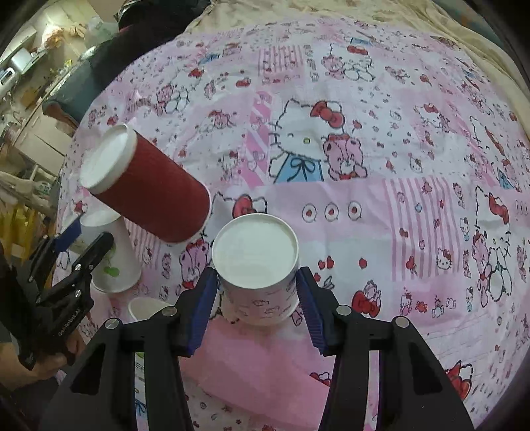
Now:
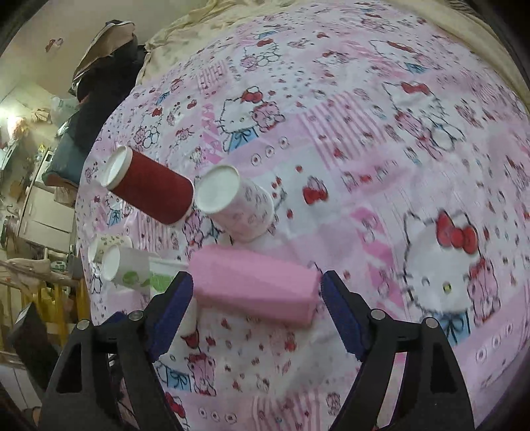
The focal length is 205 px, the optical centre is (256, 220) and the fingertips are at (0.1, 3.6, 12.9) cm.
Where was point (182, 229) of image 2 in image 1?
[180, 257]
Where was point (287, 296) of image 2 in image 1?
[290, 420]
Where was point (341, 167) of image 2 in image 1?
[406, 283]
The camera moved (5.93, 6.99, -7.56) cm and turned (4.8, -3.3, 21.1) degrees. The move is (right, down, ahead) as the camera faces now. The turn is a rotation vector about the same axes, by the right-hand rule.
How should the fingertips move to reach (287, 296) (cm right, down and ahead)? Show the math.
Same point in image 1: (290, 420)
Lens distortion: too large to triangulate
Depth: about 14.8 cm
Right of the camera: about 2.4 cm
Down from the camera: about 5.8 cm
From the fingertips = (right, down, depth) - fingertips = (2.4, 5.8, 14.8) - (0.1, 3.6, 12.9) = (2.3, 2.2, 1.9) cm
Between the fingers? no
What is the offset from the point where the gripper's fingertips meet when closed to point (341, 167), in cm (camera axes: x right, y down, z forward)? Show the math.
Same point in image 1: (406, 283)
Lens distortion: too large to triangulate
Depth: about 19.9 cm
Right of the camera: about 9.0 cm
Down from the camera: about -5.6 cm
From the fingertips = (right, down, depth) - fingertips = (9.0, -5.6, 19.9) - (0.1, 3.6, 12.9) = (8.9, -9.2, 7.0) cm
Between the fingers? no
